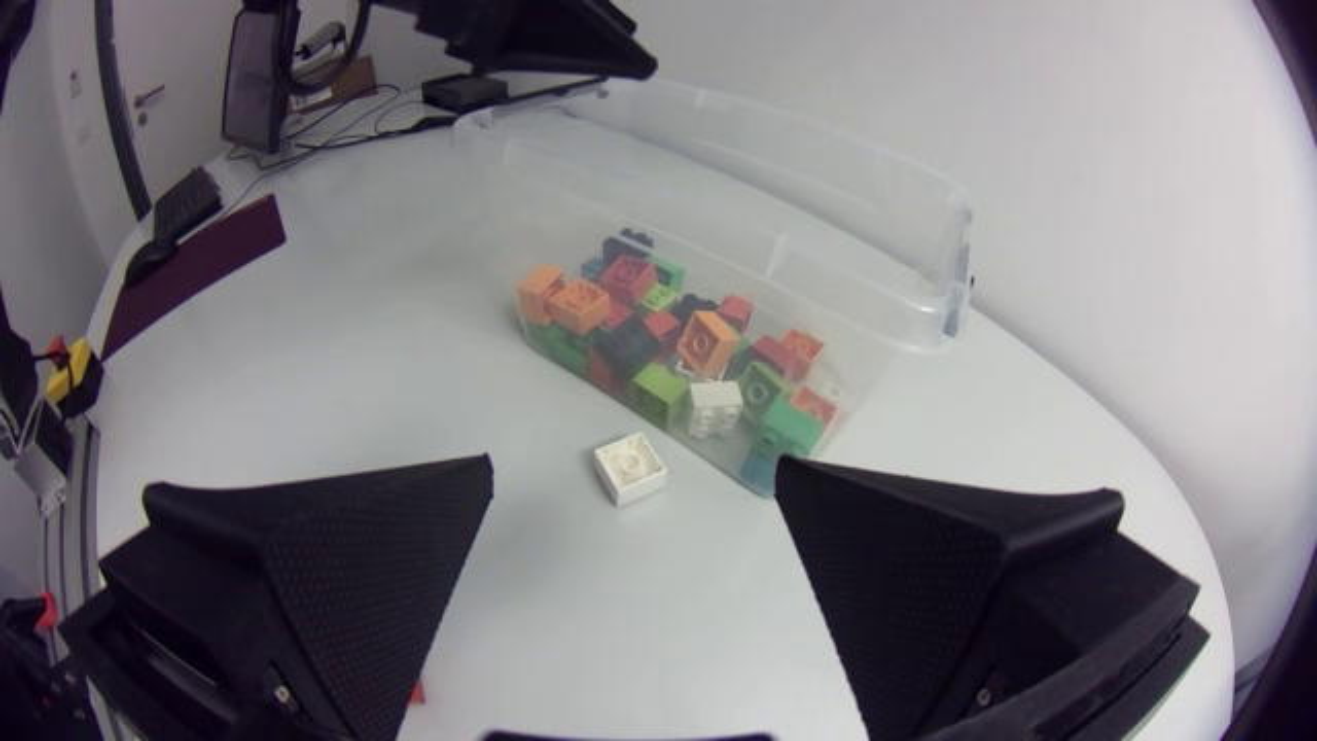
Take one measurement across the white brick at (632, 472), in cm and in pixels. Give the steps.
Actual size ≈ 3.8 cm
Edge pixels: (616, 439), (644, 496)
Size in the image = √((644 − 616)² + (496 − 439)²) = 64 px
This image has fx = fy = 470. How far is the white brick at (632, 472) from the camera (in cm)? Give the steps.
Distance from the camera = focal length × actual size ÷ size in the image = 470 × 3.8 ÷ 64 = 27.9 cm
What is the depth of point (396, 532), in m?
0.061
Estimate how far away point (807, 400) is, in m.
0.202
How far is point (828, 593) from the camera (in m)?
0.076
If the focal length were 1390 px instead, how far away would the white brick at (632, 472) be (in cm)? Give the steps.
Distance from the camera = focal length × actual size ÷ size in the image = 1390 × 3.8 ÷ 64 = 82.5 cm
